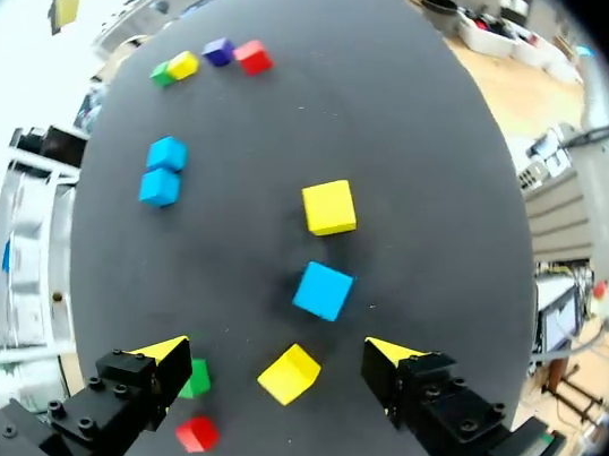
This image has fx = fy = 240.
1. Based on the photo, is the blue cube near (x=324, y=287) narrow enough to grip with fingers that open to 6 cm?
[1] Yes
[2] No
1
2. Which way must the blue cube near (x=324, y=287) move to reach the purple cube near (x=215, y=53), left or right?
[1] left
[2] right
1
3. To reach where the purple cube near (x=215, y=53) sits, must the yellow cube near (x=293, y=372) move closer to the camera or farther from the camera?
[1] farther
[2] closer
1
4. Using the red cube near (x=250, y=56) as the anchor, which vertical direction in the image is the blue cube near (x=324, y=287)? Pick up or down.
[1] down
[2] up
1
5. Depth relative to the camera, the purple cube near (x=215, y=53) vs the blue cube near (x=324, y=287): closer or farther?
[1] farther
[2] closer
1
